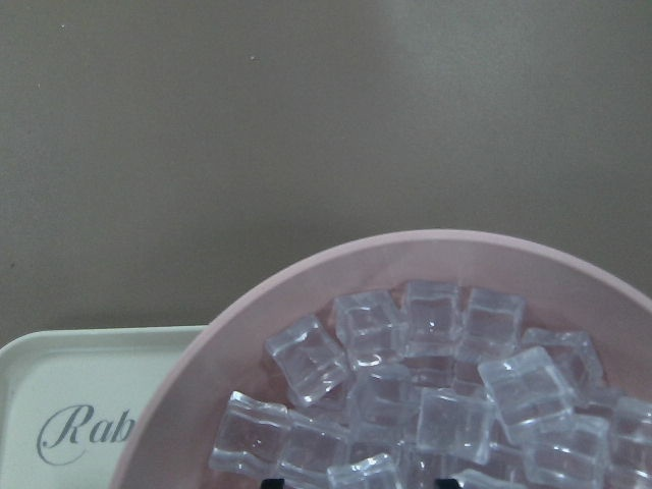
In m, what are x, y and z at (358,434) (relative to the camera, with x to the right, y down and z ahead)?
(0.012, 0.069, 0.174)

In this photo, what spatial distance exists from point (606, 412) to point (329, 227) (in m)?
0.151

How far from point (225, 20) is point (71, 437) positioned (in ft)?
0.826

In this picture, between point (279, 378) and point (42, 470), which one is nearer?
point (279, 378)

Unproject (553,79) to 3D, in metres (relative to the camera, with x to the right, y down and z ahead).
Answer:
(0.135, -0.100, 0.281)

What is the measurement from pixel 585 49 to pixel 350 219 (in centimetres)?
18.0

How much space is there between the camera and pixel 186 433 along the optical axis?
0.157 meters

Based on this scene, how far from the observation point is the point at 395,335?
180 mm

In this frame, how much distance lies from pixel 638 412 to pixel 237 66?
0.864ft

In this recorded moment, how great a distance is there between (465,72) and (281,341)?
0.662 ft

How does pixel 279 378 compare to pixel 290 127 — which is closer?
pixel 279 378

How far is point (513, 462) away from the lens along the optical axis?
0.160 m

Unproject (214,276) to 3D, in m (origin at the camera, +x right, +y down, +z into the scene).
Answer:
(-0.060, 0.016, 0.254)

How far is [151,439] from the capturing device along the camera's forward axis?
5.53 inches

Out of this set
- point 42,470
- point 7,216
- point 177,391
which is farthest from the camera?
point 7,216

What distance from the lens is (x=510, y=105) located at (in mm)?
277

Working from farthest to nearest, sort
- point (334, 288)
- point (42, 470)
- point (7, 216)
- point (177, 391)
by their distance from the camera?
point (7, 216), point (42, 470), point (334, 288), point (177, 391)

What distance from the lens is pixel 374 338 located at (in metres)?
0.179

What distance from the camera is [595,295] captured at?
15.3cm

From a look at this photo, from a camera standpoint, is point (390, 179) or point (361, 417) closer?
point (361, 417)

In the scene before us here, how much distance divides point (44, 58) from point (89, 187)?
9.6 cm

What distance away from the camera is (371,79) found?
0.930ft

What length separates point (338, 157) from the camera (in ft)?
0.888
